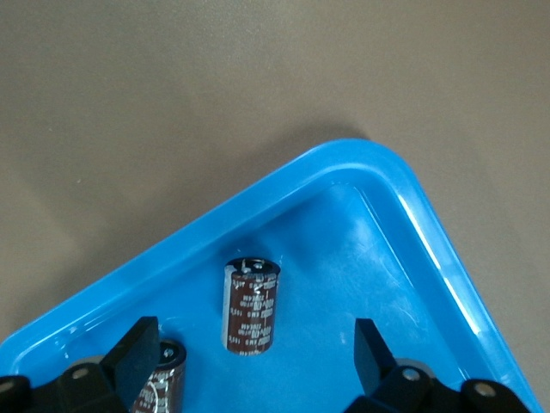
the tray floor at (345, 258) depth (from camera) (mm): 193
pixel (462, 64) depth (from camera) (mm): 171
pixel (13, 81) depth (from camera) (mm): 185
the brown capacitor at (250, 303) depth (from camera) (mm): 170
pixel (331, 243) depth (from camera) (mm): 192
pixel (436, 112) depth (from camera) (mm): 177
